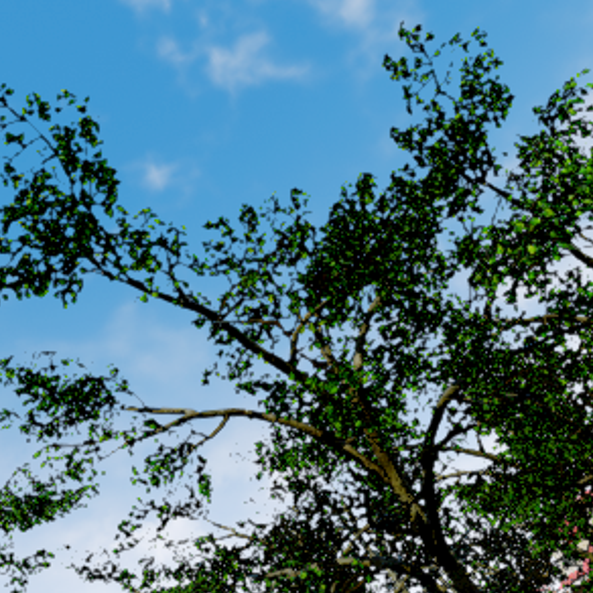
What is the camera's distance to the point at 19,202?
34.4 feet

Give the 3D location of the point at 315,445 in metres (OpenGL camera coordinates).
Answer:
(0.41, -4.15, -19.33)

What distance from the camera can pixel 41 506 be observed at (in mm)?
21429

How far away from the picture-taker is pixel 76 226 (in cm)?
1115

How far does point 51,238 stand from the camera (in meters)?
11.9

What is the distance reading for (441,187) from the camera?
48.8 feet

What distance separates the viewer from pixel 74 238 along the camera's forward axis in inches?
434

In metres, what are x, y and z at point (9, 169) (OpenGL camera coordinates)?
(-4.96, 2.22, -10.53)

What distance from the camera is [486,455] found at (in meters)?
29.3

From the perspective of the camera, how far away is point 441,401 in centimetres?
1371

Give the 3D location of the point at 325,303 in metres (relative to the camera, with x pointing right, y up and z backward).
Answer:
(0.58, -0.05, -15.37)

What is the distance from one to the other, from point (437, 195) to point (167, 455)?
8.15 m

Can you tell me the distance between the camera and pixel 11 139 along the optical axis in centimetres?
1014
